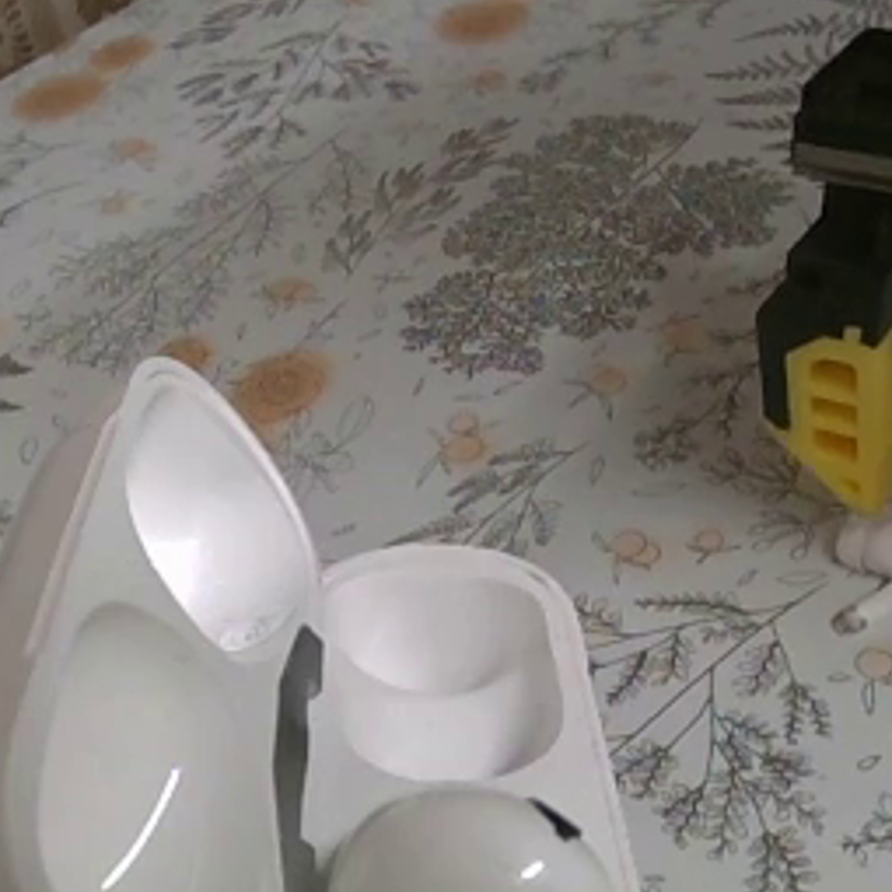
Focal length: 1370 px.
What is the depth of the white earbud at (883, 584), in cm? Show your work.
True size ≈ 2.4 cm
Edge pixels: (883, 522), (883, 620)
Size in pixels = 620 − 522 = 98 px
Depth = focal length × true size / size in pixels = 1370 × 2.4 / 98 = 33.6 cm
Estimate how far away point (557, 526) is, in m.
0.36
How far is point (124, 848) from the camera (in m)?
0.06
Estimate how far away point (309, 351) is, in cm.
42.6
